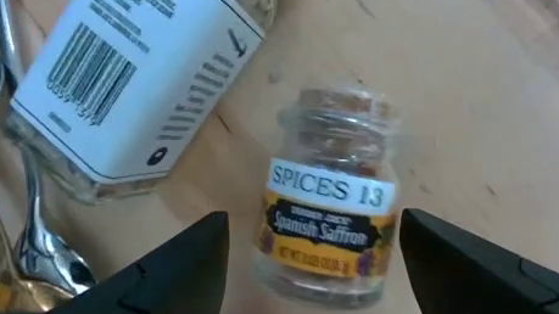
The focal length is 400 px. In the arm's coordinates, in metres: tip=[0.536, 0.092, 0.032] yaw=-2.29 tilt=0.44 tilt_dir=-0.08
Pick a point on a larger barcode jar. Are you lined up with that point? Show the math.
Larger barcode jar: at (141, 57)
Spot straight below the gripper: (324, 231)
Offset right in the picture ≈ -0.049 m
Offset up in the picture ≈ 0.048 m
Picture right, in the arm's axes = (cos(yaw), sin(yaw)) = (cos(-2.29), sin(-2.29)) = (-0.659, -0.752)
Picture up, in the arm's axes = (-sin(yaw), cos(yaw)) = (0.752, -0.659)
Move = offset right * picture right + offset up * picture up = -0.049 * (-0.659, -0.752) + 0.048 * (0.752, -0.659) = (0.068, 0.005) m
Target = tip + move = (0.536, 0.092) + (0.068, 0.005) = (0.604, 0.097) m
Length of the move = sqrt(0.068^2 + 0.005^2) = 0.068 m
Lined up (within 0.02 m)? 0.068 >= 0.02, so no
